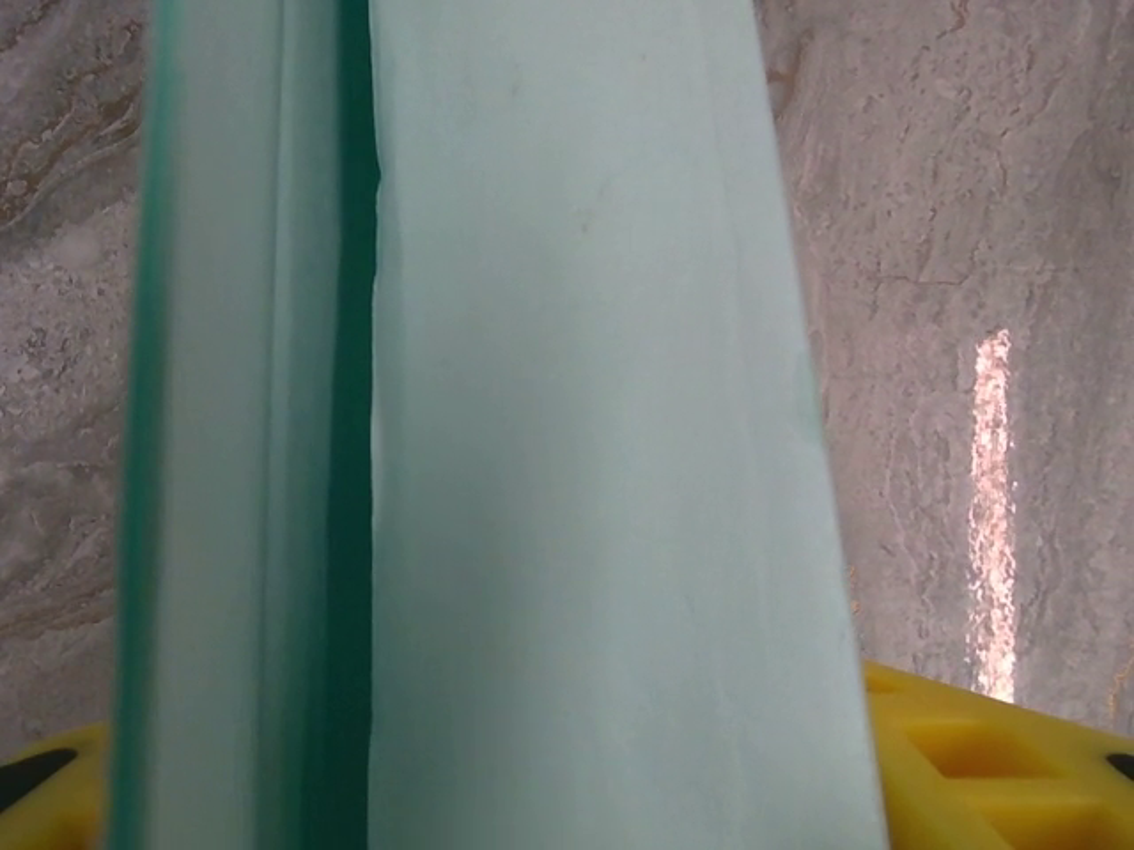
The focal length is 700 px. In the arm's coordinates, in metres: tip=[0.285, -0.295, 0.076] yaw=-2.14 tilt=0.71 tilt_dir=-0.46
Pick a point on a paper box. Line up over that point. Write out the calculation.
Paper box: pixel (585, 443)
Where the gripper would land: (585, 687)
Offset right in the picture: about 0.004 m
Offset up in the picture: about 0.024 m
Picture right, in the arm's axes = (cos(yaw), sin(yaw)) = (cos(-2.14), sin(-2.14)) = (-0.539, -0.842)
Picture up, in the arm's axes = (-sin(yaw), cos(yaw)) = (0.842, -0.539)
Move = offset right * picture right + offset up * picture up = 0.004 * (-0.539, -0.842) + 0.024 * (0.842, -0.539) = (0.018, -0.016) m
Goal = tip + move = (0.285, -0.295) + (0.018, -0.016) = (0.303, -0.311) m
Length of the move = sqrt(0.018^2 + (-0.016)^2) = 0.024 m
Lined up before moving (within 0.02 m)? 0.024 >= 0.02, so no
